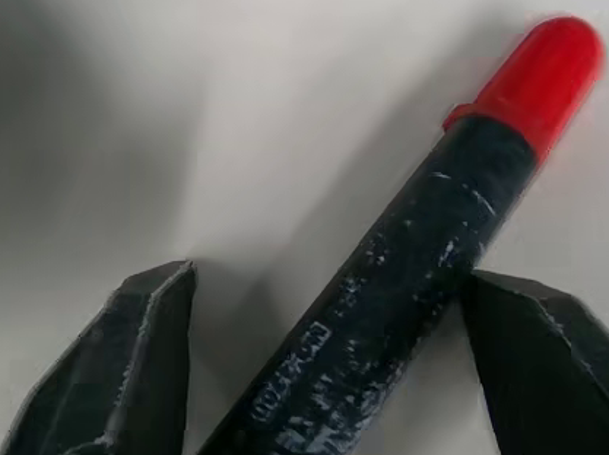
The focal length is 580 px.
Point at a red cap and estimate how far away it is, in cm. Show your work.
Pixel: (535, 92)
Edge pixels: (504, 64), (565, 123)
Size in pixels = √((565 - 504)² + (123 - 64)²) = 85 px
True size ≈ 1.6 cm
Distance = focal length · true size / size in pixels = 580 · 1.6 / 85 = 10.9 cm
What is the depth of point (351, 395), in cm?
8.1
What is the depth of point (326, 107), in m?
0.114
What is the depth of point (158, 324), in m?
0.075
